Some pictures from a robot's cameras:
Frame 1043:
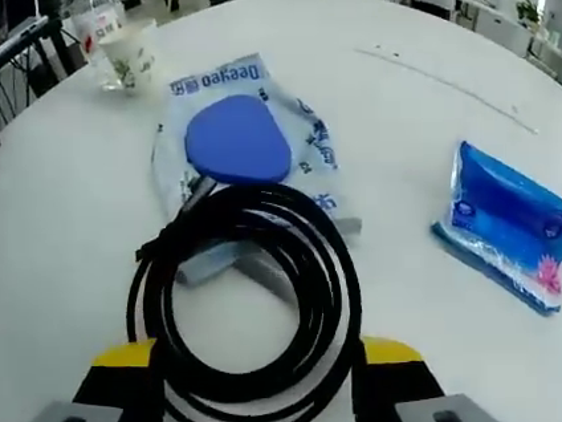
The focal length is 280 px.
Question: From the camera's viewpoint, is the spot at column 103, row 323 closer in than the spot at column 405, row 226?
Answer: yes

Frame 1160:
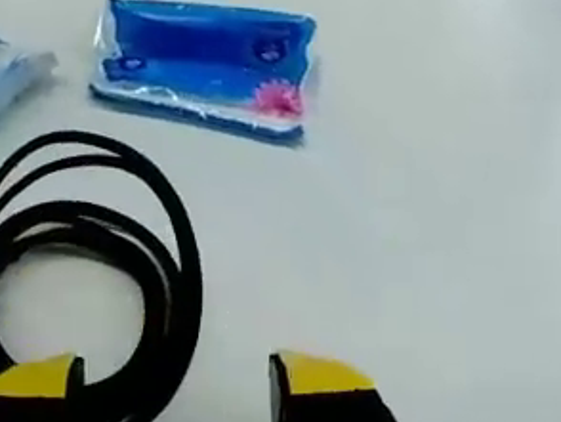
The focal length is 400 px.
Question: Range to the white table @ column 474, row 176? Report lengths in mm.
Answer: 256

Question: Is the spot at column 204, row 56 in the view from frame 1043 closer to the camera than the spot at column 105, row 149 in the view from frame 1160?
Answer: no

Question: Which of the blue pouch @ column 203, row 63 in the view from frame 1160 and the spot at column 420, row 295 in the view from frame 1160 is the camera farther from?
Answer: blue pouch @ column 203, row 63 in the view from frame 1160

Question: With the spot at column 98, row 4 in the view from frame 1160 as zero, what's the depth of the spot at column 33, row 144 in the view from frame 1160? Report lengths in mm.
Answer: -89

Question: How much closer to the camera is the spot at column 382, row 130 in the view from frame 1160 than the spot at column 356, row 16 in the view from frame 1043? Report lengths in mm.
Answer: 244

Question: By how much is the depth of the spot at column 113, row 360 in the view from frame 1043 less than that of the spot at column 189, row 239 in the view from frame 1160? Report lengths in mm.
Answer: 105

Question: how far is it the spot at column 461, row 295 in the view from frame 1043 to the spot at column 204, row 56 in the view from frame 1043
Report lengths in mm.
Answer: 403

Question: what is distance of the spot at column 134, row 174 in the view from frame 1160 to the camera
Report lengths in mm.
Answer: 194

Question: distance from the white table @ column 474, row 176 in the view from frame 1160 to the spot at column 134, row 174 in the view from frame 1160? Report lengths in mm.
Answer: 217

